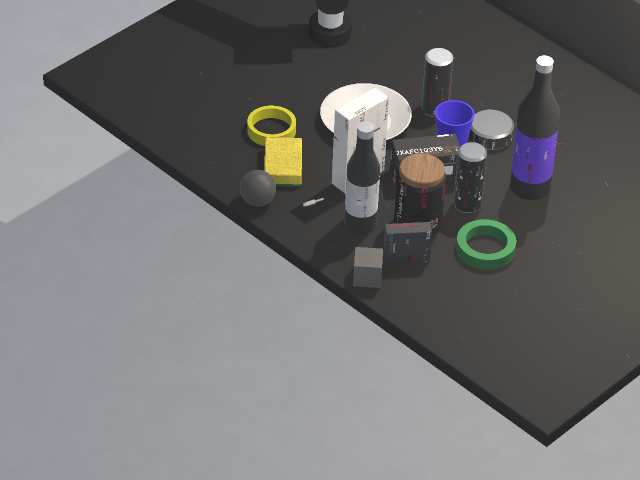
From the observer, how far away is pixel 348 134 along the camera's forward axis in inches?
177.63

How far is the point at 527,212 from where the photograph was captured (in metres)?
4.588

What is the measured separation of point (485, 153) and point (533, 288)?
0.867ft

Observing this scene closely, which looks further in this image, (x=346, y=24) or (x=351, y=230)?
(x=346, y=24)

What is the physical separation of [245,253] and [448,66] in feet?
3.041

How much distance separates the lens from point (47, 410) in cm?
509.0

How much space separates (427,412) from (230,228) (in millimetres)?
687

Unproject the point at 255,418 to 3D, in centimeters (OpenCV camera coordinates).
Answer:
(-13.2, 36.6, 509.0)

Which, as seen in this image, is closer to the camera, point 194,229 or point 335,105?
point 335,105

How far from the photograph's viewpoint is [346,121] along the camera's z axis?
176.96 inches

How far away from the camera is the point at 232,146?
4.698 metres

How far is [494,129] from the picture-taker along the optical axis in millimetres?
4703

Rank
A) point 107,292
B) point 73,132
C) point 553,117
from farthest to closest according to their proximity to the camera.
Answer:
1. point 73,132
2. point 107,292
3. point 553,117

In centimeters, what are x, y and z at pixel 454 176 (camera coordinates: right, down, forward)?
(25.0, -11.8, 462.6)

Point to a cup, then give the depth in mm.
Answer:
[454, 119], 4709 mm

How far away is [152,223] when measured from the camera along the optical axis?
5.510 metres

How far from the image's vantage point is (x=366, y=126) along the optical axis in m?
4.397

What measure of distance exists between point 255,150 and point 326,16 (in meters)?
0.365
